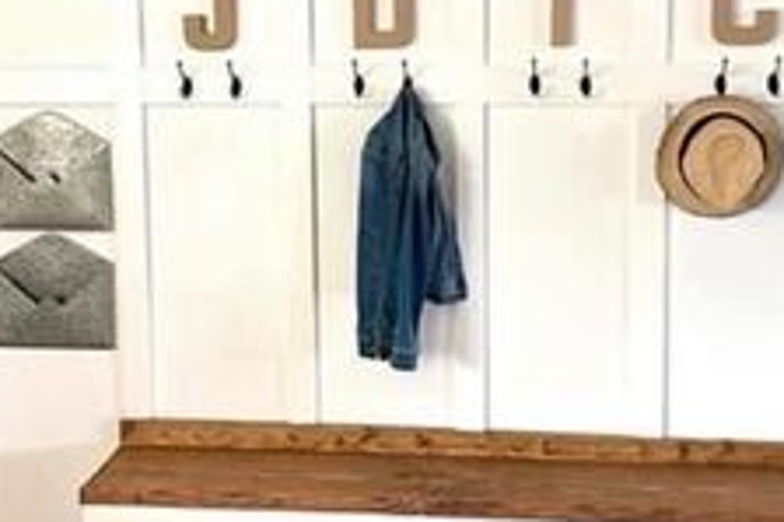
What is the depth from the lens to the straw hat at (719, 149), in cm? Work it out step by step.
Edges: (654, 158), (783, 158)
True span across the view ≈ 26.9 cm
Span in pixels = 783 − 654 = 129 px
Focal length ≈ 1260 px
Distance from the camera = focal length × true span / span in pixels = 1260 × 26.9 / 129 = 262.7 cm
